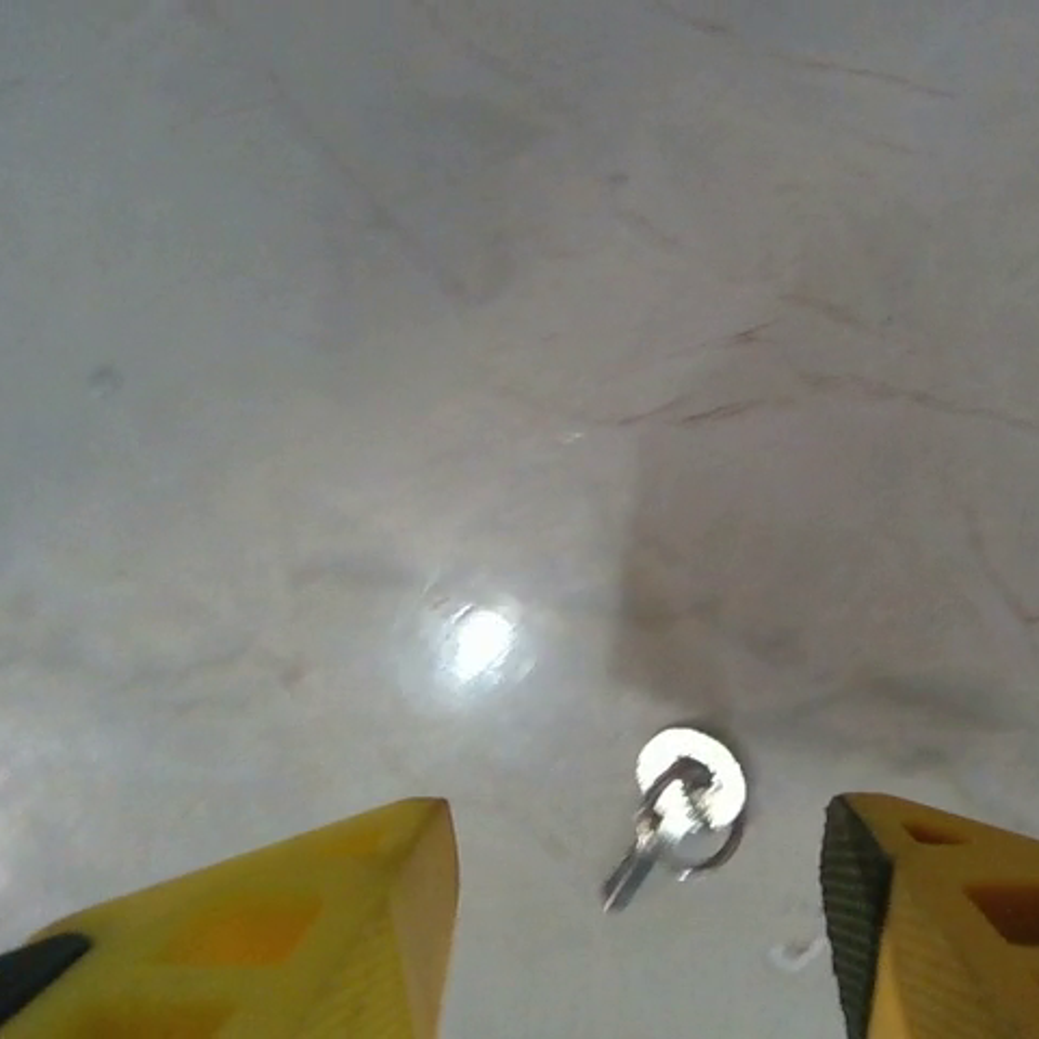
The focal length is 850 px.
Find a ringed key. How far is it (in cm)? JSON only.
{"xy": [680, 806], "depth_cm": 12.4}
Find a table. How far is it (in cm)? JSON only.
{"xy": [594, 325], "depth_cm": 11.1}
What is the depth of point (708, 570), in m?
0.115
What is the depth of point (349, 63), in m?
0.111
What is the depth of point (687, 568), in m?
0.115
